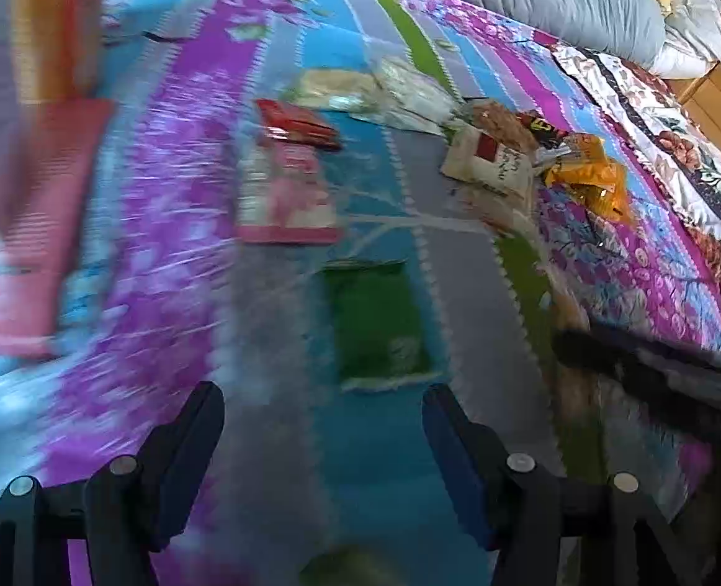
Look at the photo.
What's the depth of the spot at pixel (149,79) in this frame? 0.230 m
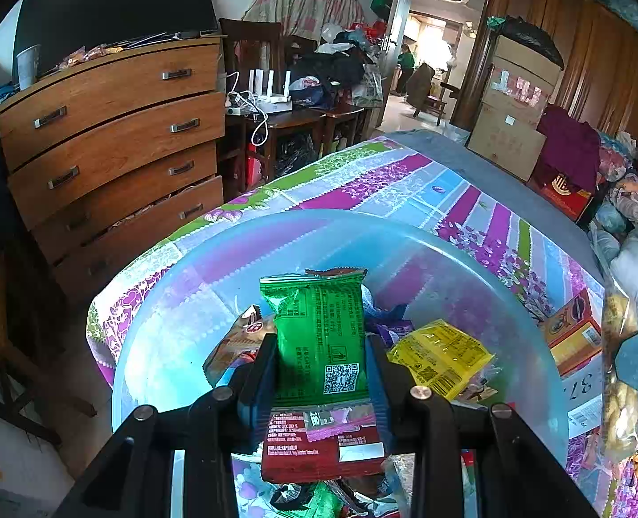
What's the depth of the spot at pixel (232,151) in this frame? 1.247 m
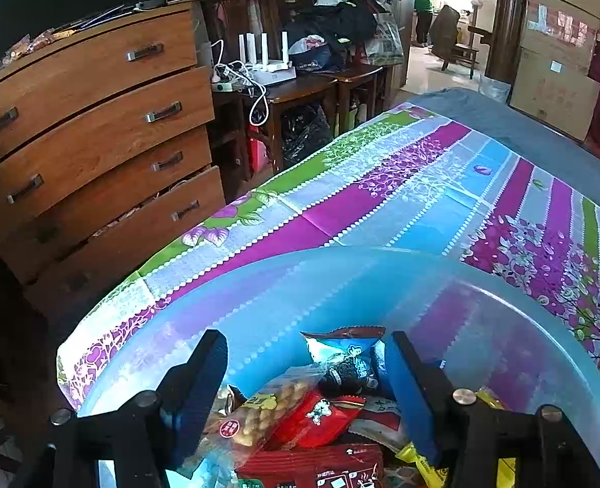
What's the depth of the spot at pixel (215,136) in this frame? 1.195 m
